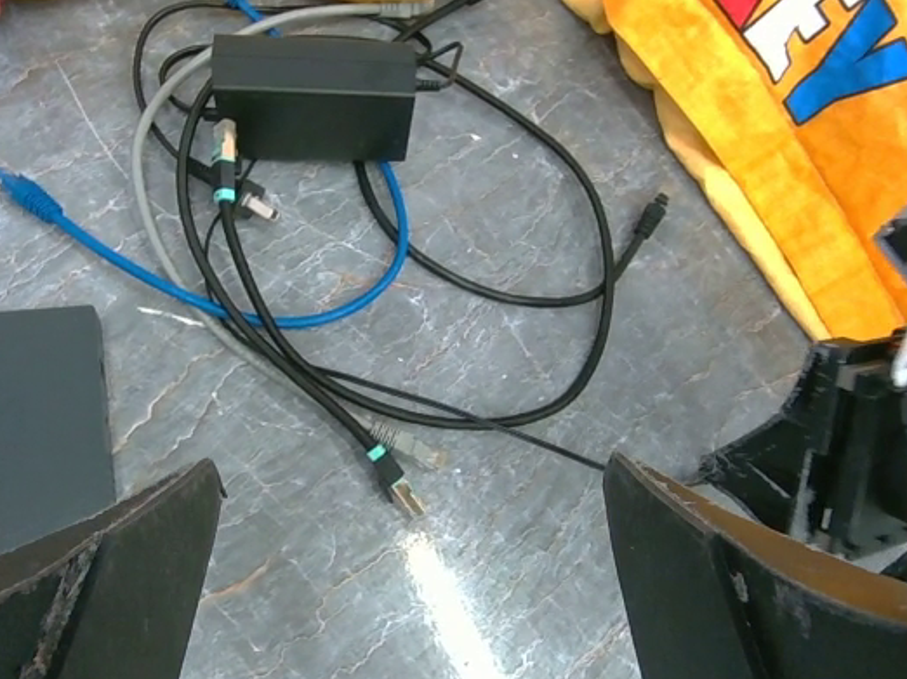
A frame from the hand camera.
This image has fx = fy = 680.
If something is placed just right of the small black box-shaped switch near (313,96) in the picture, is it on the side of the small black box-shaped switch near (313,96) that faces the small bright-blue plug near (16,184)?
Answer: no
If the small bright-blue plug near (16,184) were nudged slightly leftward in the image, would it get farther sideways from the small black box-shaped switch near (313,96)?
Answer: yes
